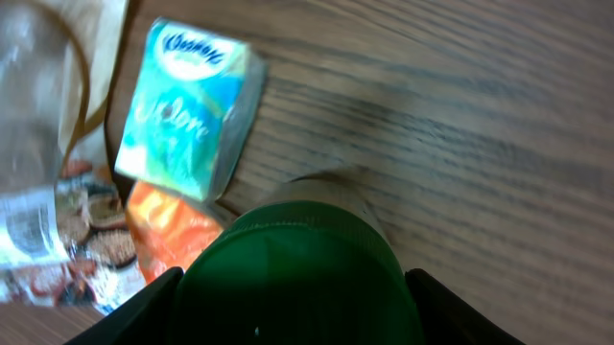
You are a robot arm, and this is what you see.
1. how wide would u say the teal wipes pack is
(in millimeters)
Roughly 54 mm.
